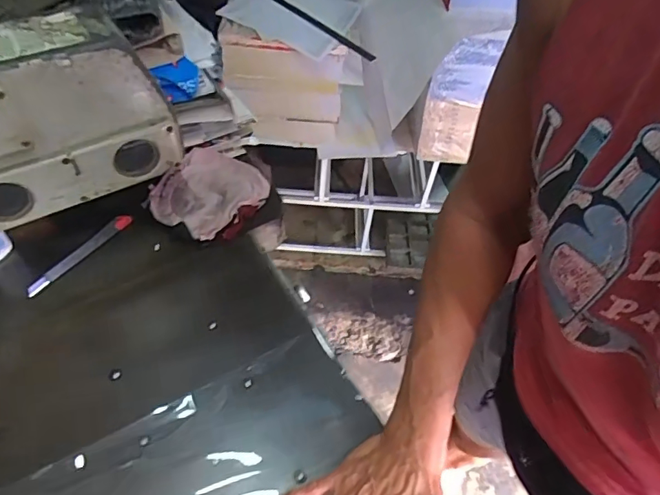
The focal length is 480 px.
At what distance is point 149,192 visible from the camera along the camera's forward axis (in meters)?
0.689

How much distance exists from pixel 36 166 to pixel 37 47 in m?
0.114

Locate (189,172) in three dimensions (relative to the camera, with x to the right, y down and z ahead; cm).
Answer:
(-21.0, -11.3, 72.1)

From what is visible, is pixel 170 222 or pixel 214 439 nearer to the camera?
pixel 214 439

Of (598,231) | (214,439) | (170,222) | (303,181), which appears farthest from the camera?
(303,181)

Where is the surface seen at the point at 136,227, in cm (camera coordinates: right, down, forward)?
(-26.6, -2.7, 66.1)

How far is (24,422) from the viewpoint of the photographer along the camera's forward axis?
49.4cm

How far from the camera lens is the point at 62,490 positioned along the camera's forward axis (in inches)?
17.24

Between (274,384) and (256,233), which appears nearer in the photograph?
(274,384)

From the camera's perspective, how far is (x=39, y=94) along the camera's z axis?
0.445 m

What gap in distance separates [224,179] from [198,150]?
6.9cm

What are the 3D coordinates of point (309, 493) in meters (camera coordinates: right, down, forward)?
(-0.020, 0.234, 0.457)

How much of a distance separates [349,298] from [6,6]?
131.6cm

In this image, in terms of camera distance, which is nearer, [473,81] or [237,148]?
[237,148]

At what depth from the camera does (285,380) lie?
543mm

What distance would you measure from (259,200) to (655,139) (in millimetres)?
544

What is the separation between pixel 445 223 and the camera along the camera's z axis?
449 millimetres

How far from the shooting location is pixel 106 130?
50.2 cm

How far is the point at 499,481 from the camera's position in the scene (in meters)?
1.326

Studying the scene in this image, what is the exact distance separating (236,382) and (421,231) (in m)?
1.393

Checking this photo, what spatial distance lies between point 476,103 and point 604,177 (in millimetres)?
1030

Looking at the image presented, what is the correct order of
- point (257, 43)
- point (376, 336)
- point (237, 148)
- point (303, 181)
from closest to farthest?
point (237, 148), point (257, 43), point (376, 336), point (303, 181)

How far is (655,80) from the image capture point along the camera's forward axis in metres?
0.214
